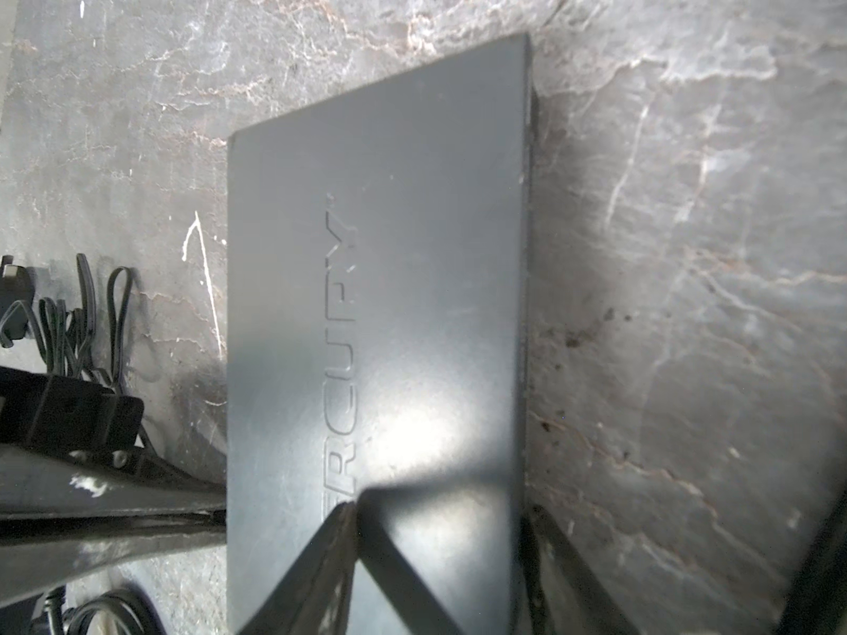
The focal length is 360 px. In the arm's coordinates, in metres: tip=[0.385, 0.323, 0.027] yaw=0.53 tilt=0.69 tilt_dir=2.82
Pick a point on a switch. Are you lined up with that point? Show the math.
Switch: pixel (395, 247)
Spot straight below the gripper: (437, 521)
Error right in the picture ≈ -0.006 m
Error up in the picture ≈ 0.066 m
Picture right, in the arm's axes = (cos(yaw), sin(yaw)) = (cos(0.53), sin(0.53)) = (0.863, 0.506)
Picture up, in the arm's axes = (-sin(yaw), cos(yaw)) = (-0.506, 0.863)
Move = error right × picture right + error up × picture up = -0.006 × (0.863, 0.506) + 0.066 × (-0.506, 0.863) = (-0.039, 0.054) m
Target = tip + move = (0.385, 0.323) + (-0.039, 0.054) = (0.346, 0.377) m
Length of the move = √((-0.039)² + 0.054²) = 0.067 m
Lined up (within 0.02 m)? 0.067 ≥ 0.02, so no
